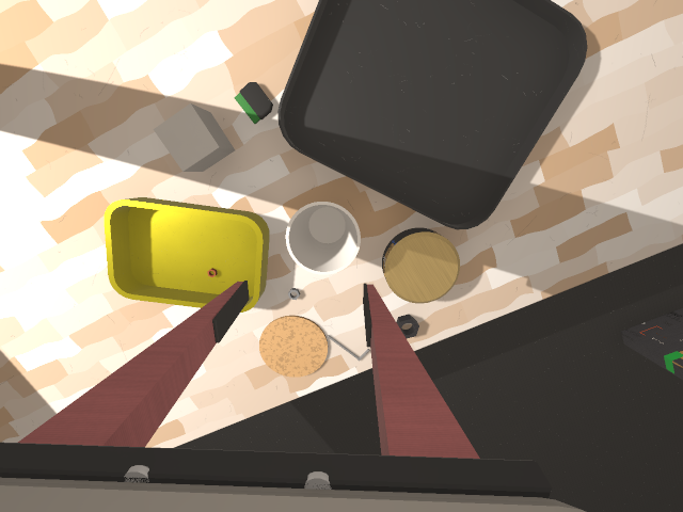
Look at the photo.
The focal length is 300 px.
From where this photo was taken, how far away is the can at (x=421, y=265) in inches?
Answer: Relative to the camera, the can at (x=421, y=265) sits at a depth of 13.1 inches.
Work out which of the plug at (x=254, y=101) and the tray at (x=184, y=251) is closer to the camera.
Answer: Depth-wise, of the plug at (x=254, y=101) and the tray at (x=184, y=251), the nearer is the plug.
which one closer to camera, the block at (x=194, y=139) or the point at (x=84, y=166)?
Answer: Of the block at (x=194, y=139) and the point at (x=84, y=166), the lower depth value goes to the block at (x=194, y=139).
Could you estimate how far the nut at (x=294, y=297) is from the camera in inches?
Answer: From the viewpoint of this photo, the nut at (x=294, y=297) is 14.9 inches away.
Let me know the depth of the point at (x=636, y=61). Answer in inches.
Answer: In this image, the depth of the point at (x=636, y=61) is roughly 12.2 inches.
